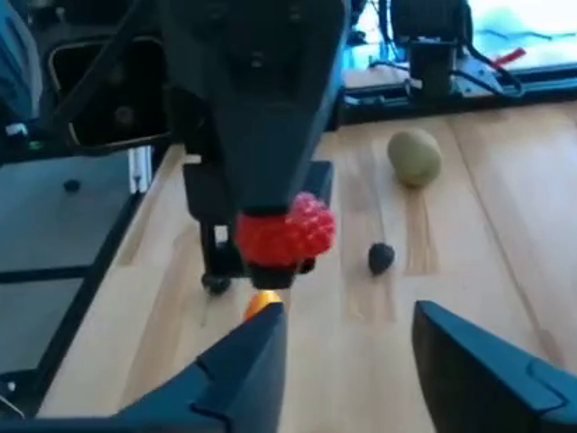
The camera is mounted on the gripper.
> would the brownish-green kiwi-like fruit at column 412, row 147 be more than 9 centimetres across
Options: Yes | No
No
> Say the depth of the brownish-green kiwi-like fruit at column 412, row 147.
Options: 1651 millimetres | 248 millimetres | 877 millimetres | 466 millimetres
466 millimetres
